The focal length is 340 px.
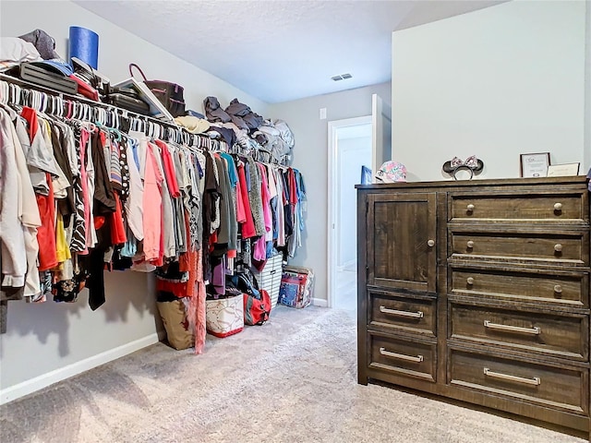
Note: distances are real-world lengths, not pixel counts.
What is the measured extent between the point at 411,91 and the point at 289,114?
1865 mm

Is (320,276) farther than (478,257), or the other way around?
(320,276)

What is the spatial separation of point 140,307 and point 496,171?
2749 millimetres

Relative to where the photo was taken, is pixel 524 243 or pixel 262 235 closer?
pixel 524 243

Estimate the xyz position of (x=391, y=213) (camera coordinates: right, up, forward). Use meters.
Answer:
(0.57, 0.05, 2.03)

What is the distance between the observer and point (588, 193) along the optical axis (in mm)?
1598

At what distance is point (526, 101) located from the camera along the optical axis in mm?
2141

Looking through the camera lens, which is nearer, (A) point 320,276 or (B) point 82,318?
(B) point 82,318

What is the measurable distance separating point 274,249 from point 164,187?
1716 mm

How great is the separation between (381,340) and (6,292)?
1888mm

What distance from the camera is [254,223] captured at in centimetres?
287

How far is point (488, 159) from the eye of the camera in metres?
2.25

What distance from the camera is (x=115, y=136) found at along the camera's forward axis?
1.91 meters

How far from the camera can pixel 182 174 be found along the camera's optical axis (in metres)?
2.19

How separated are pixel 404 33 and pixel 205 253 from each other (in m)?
2.16

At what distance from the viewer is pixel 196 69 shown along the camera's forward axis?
316 cm

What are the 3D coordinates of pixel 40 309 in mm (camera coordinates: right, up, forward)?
(-1532, -529, 2062)

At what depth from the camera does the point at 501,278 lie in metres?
1.78

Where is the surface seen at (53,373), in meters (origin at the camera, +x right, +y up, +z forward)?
(-1.50, -0.94, 2.13)

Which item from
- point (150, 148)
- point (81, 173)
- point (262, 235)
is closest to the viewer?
point (81, 173)

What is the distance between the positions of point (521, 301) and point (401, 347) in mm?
685

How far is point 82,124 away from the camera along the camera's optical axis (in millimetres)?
1812

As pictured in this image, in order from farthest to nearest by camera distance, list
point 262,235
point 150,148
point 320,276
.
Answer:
1. point 320,276
2. point 262,235
3. point 150,148
